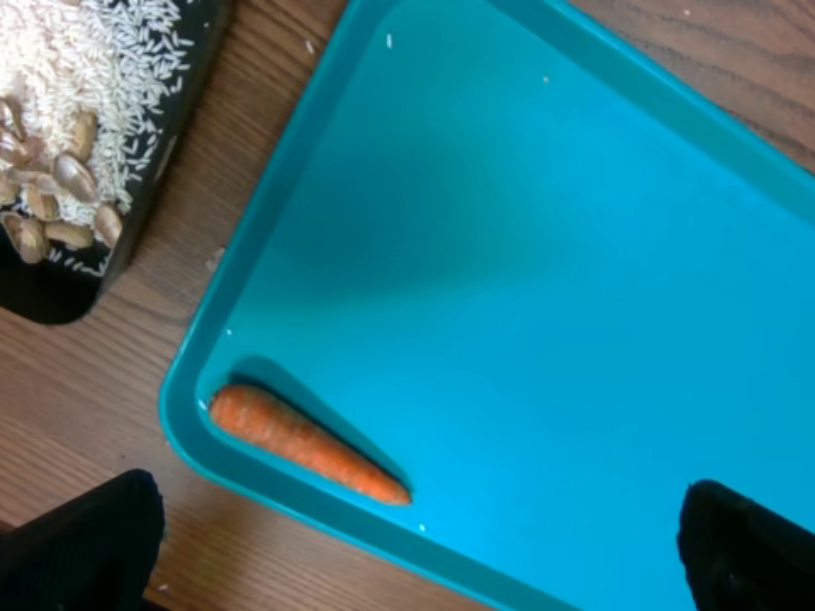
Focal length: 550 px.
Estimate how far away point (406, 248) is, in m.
0.283
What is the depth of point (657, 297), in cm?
29.4
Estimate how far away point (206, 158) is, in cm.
26.9
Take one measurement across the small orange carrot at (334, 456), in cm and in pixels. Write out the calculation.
Real size ≈ 12.4 cm
Edge pixels: (215, 397), (408, 493)
Size in pixels = √((408 − 215)² + (493 − 397)²) = 216 px
